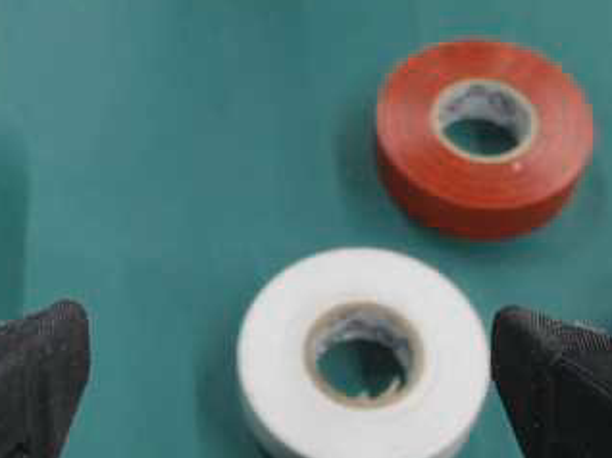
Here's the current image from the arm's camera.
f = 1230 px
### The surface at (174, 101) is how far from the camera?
44.6 cm.

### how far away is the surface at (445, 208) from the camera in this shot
40.8 cm.

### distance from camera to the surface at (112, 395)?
38.0 cm.

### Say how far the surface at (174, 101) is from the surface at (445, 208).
10.9 cm.

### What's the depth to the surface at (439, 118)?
43.4 cm.

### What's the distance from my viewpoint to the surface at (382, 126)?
42.0 cm.

